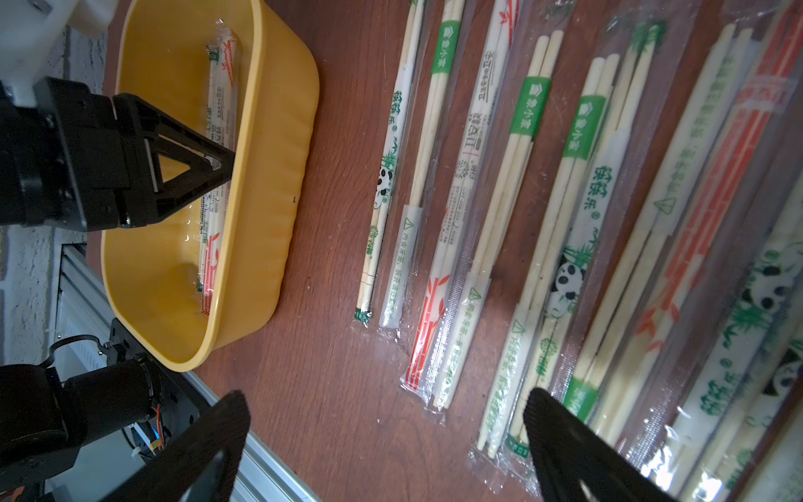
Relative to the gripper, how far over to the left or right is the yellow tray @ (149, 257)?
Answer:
Left 0.228 m.
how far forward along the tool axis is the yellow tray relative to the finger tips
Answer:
0.167 m.
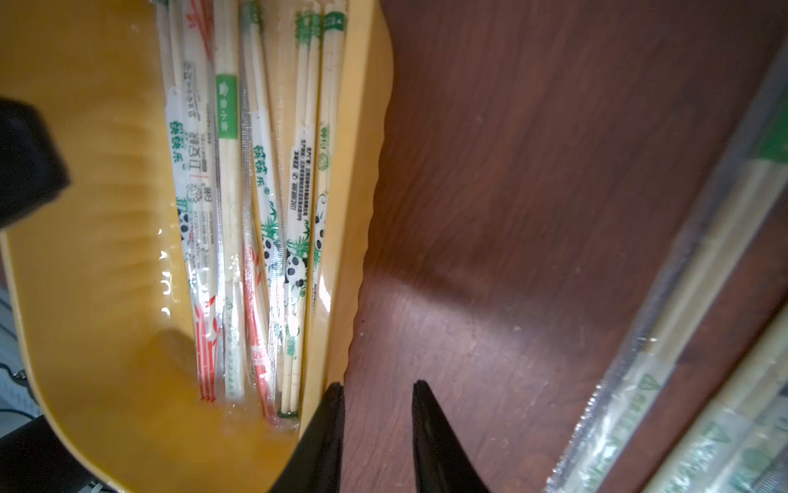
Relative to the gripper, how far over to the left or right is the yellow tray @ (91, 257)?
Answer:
Left 0.157 m.
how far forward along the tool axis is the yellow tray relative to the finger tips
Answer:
0.064 m.
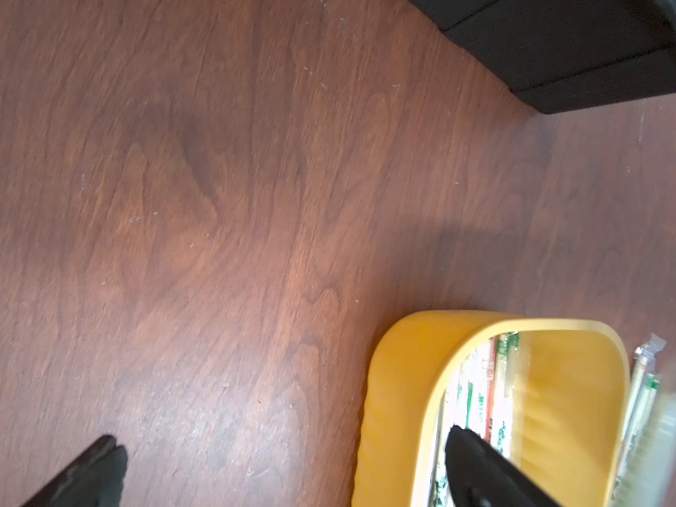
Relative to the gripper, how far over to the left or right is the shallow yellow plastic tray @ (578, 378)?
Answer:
Right 0.196 m.
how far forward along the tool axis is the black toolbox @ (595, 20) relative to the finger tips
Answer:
0.123 m.
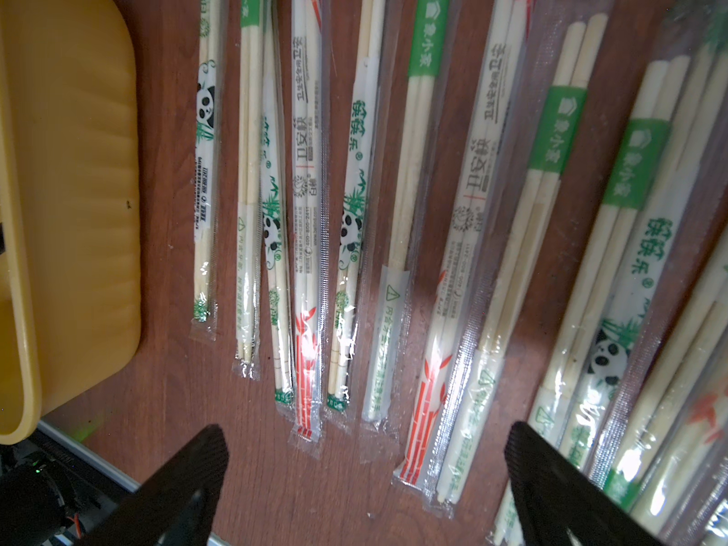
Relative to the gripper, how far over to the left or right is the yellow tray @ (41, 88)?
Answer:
Left 0.141 m.
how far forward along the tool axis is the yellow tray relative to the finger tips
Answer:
0.084 m.
